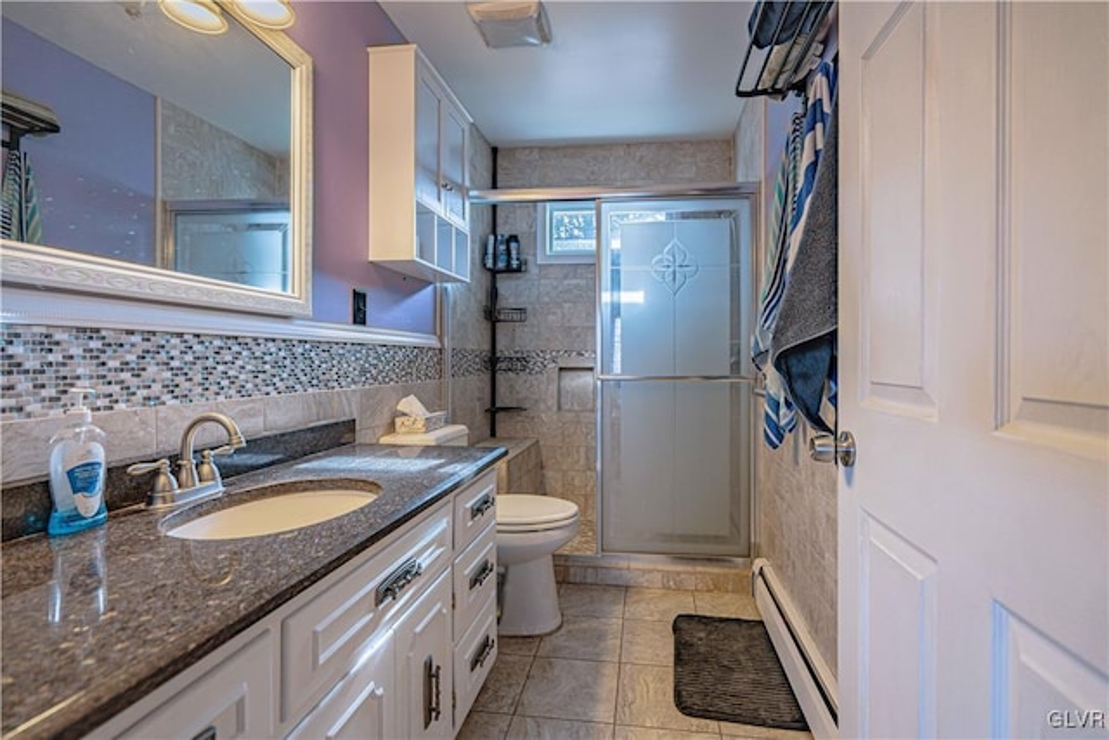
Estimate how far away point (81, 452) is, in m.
0.876
